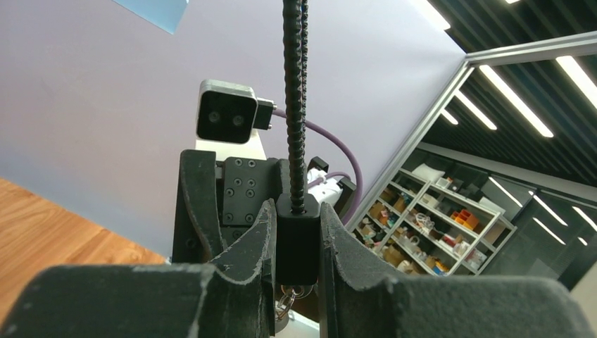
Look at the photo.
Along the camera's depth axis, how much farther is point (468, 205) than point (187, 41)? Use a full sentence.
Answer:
From the viewpoint, point (468, 205) is farther than point (187, 41) by approximately 397.5 centimetres.
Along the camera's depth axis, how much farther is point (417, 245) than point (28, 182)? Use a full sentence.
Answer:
From the viewpoint, point (417, 245) is farther than point (28, 182) by approximately 410.0 centimetres.
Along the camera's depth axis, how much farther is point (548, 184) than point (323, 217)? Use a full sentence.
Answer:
From the viewpoint, point (548, 184) is farther than point (323, 217) by approximately 422.5 centimetres.
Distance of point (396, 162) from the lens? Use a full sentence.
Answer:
Along the camera's viewing axis, point (396, 162) is 89.0 centimetres out.
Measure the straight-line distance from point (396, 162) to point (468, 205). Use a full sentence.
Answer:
The straight-line distance between point (396, 162) and point (468, 205) is 447.3 centimetres.
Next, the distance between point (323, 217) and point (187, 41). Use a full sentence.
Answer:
In the real scene, point (323, 217) and point (187, 41) are separated by 74.3 centimetres, point to point.
